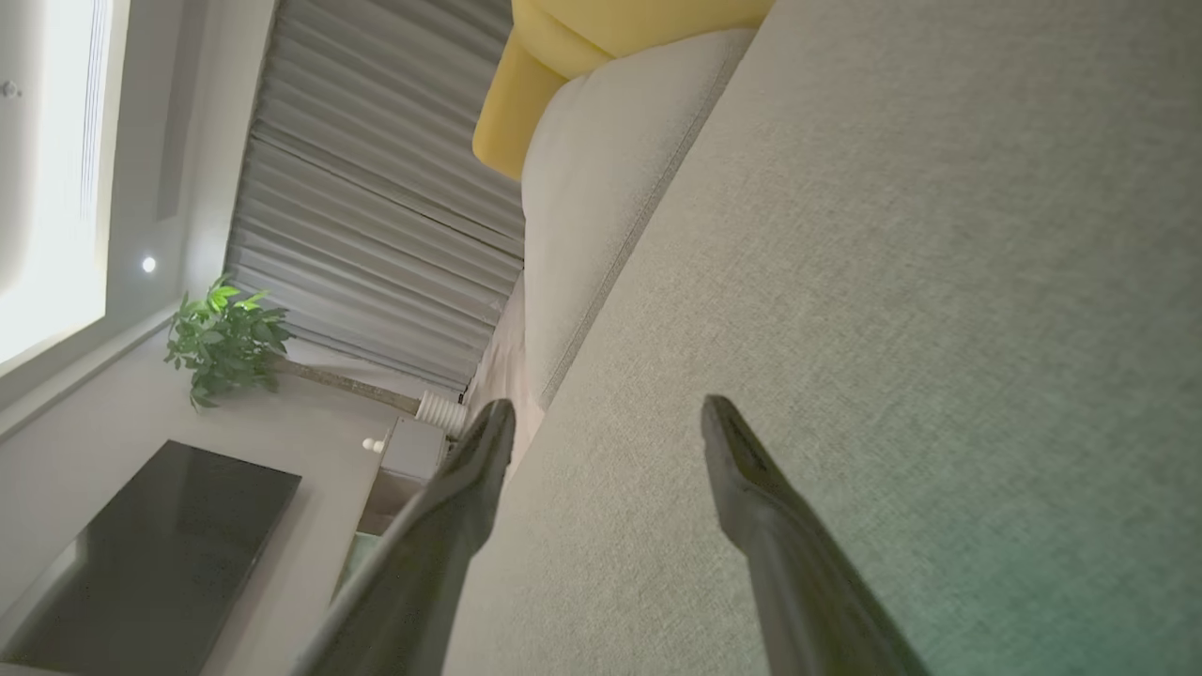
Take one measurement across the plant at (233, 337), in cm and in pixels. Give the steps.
Physical span ≈ 69.8 cm
Edges: (167, 354), (281, 325)
Apparent span = sqrt((281 - 167)^2 + (354 - 325)^2) = 118 px
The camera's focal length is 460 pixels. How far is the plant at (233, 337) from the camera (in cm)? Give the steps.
Depth = focal length * physical span / apparent span = 460 * 69.8 / 118 = 272.1 cm
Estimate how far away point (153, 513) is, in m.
2.125
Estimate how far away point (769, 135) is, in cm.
24.2
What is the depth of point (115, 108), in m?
2.149
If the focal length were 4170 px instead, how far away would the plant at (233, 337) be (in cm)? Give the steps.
Depth = focal length * physical span / apparent span = 4170 * 69.8 / 118 = 2466.7 cm
